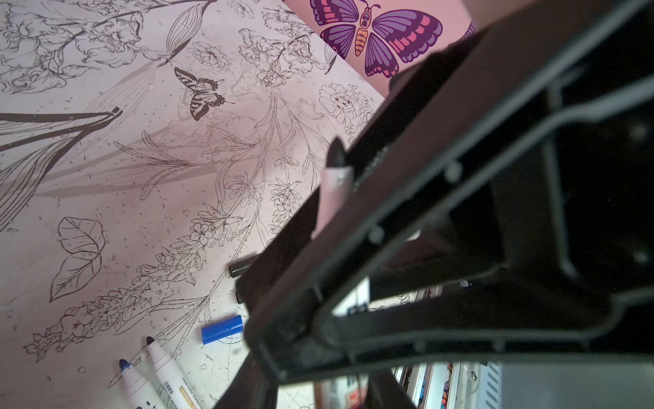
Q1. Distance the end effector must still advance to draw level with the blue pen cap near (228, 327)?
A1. 0.076 m

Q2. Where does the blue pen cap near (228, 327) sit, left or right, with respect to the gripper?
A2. left

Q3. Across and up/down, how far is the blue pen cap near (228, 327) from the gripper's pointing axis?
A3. left 0.075 m / down 0.100 m

